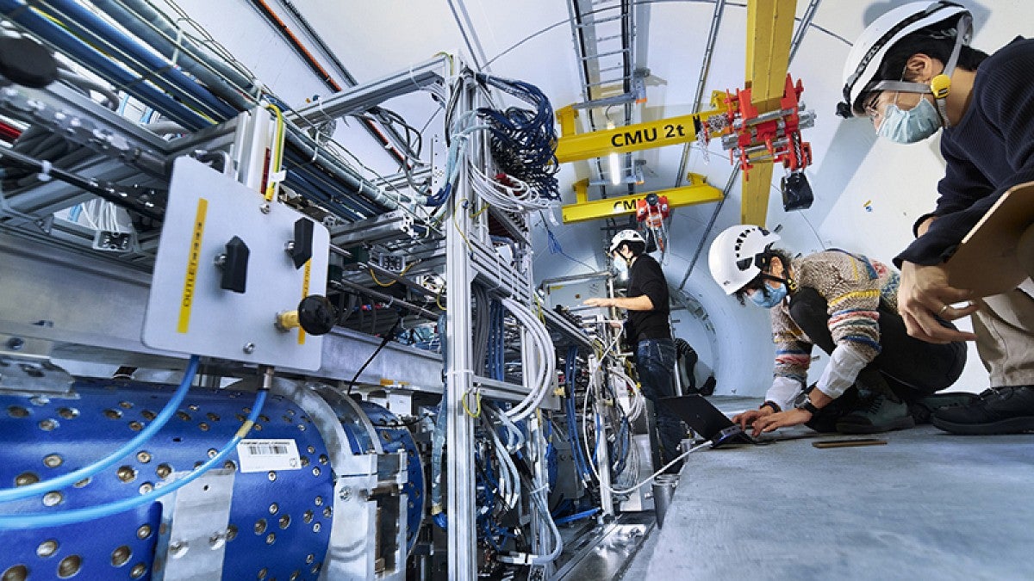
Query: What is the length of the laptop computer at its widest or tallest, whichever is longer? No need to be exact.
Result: 0.3 meters.
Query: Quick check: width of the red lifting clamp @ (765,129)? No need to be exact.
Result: 0.6 meters.
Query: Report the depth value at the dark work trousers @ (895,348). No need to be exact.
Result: 1.7 meters.
